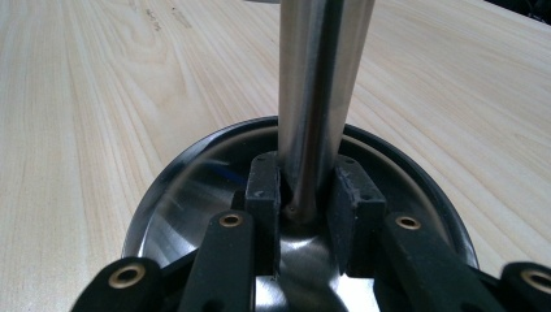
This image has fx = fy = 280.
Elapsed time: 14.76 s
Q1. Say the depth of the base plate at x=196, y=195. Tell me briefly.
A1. The z-distance from the camera to the base plate at x=196, y=195 is 114 mm.

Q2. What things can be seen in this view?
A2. A shiny metal post, a round metal base, black gripper fingers and a light wood-grain surface are in view.

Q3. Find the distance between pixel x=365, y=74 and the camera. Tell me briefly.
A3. The depth of pixel x=365, y=74 is 212 mm.

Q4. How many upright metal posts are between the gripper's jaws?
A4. There is one upright metal post between the jaws.

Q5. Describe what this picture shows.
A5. A black gripper has its jaws on either side of a shiny metal post that rises from a round metal base on a light wood-grain surface.

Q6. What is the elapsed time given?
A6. The elapsed time is 14.76 s.

